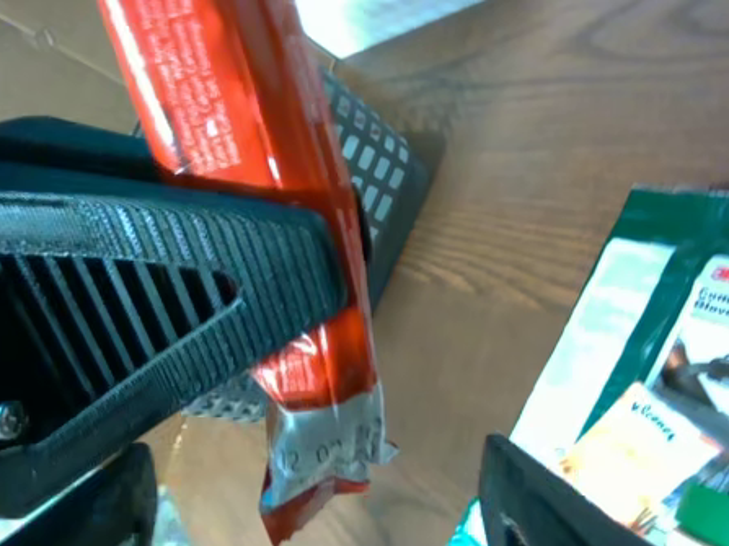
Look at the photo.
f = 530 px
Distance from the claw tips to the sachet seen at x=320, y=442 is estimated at 8 mm.
